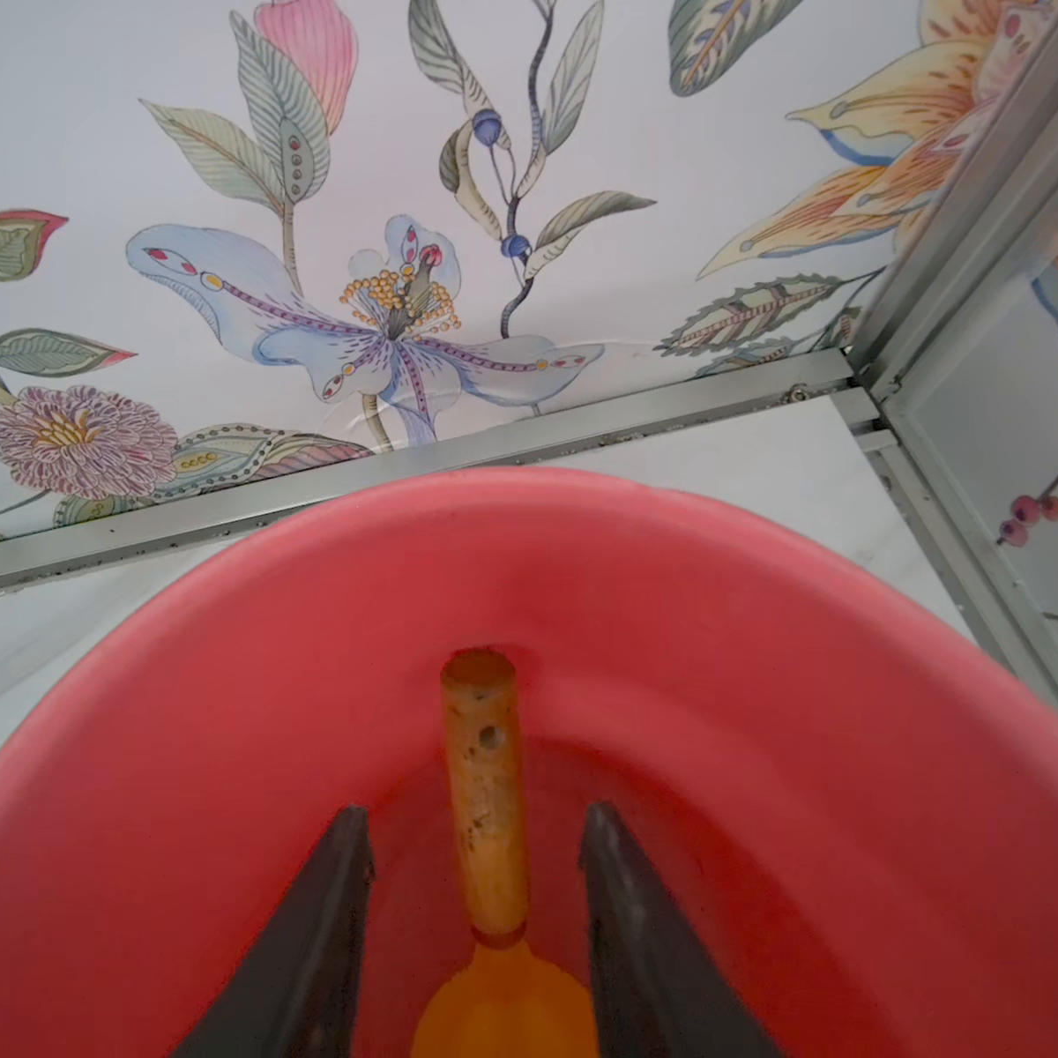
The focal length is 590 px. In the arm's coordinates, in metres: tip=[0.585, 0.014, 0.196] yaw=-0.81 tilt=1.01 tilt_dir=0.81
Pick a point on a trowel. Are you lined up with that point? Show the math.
Trowel: at (484, 788)
Where the gripper would land, going straight down: (497, 865)
Error right in the picture ~ -0.003 m
Error up in the picture ~ 0.017 m
Picture right, in the arm's axes = (cos(yaw), sin(yaw)) = (cos(-0.81), sin(-0.81)) = (0.689, -0.724)
Picture up, in the arm's axes = (-sin(yaw), cos(yaw)) = (0.724, 0.689)
Move = error right * picture right + error up * picture up = -0.003 * (0.689, -0.724) + 0.017 * (0.724, 0.689) = (0.010, 0.014) m
Goal = tip + move = (0.585, 0.014) + (0.010, 0.014) = (0.595, 0.028) m
Length of the move = sqrt(0.010**2 + 0.014**2) = 0.017 m
Lined up (within 0.02 m)? 0.017 < 0.02, so yes
